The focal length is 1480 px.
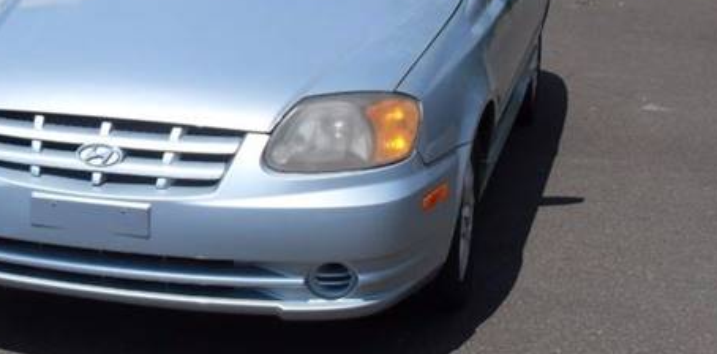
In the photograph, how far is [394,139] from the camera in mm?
4452

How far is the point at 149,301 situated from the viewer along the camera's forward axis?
174 inches

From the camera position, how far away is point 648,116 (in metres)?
8.14

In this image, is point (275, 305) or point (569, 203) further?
point (569, 203)

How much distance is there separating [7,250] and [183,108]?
71 centimetres

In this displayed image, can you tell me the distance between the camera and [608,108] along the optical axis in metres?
8.32

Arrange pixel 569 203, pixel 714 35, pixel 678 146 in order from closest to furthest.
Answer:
pixel 569 203
pixel 678 146
pixel 714 35

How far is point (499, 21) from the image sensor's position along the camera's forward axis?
578 centimetres

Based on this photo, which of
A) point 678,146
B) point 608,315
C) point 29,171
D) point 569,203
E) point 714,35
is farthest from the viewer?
point 714,35

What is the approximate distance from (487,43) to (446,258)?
1.01 meters

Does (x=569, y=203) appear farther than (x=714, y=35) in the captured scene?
No

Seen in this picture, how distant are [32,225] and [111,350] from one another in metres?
0.64

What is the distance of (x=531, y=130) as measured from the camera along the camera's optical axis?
7812 mm

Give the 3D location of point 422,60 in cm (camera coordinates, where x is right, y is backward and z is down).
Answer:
(21, -479, -37)

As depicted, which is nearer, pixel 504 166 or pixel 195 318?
pixel 195 318

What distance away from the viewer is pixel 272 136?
4319 mm

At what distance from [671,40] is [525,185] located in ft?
12.6

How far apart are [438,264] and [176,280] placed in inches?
34.0

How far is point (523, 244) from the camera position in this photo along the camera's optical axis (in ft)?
19.6

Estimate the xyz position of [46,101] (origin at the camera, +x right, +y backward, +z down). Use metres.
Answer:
(-0.93, -4.40, -0.22)

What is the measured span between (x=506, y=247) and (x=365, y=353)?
124cm

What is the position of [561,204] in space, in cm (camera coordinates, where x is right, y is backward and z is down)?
(88, -643, 12)

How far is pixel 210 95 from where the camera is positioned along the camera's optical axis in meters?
4.38
